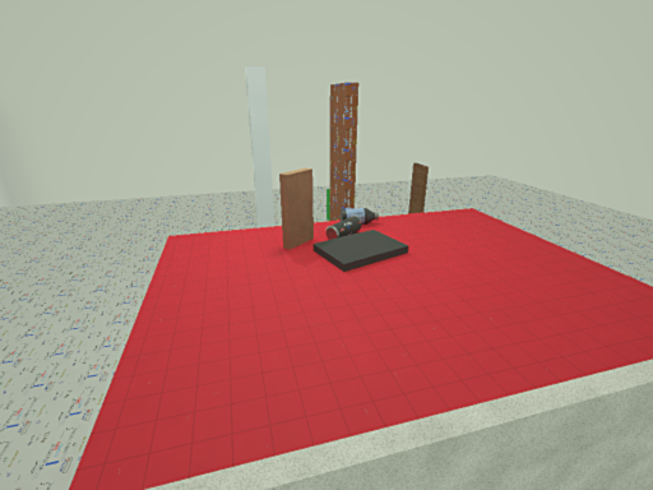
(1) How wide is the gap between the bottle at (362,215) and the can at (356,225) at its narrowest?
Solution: 1.8 cm
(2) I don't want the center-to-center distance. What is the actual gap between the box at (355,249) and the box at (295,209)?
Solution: 6.1 cm
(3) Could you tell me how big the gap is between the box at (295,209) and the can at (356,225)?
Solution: 4.0 cm
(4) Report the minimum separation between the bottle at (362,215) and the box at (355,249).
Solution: 9.1 cm
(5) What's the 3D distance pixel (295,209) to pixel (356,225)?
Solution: 22.8 cm
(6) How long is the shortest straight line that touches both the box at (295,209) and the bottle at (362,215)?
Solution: 14.2 cm
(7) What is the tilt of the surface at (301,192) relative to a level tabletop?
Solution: 90 degrees
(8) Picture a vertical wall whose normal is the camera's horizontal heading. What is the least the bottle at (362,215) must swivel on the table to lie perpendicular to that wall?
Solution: 84 degrees
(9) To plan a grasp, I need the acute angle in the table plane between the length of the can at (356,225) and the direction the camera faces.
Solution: 39 degrees
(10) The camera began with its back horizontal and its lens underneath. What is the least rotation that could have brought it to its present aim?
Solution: 67 degrees
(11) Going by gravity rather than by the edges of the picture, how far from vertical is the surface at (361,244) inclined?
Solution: 90 degrees
